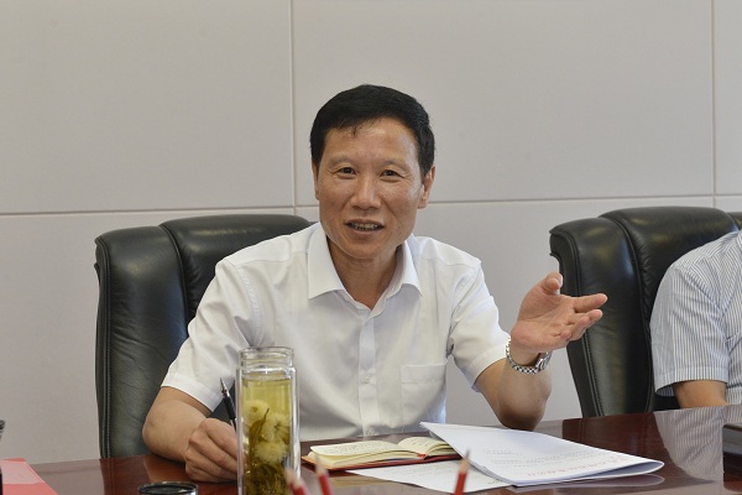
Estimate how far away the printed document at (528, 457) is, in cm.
172.5
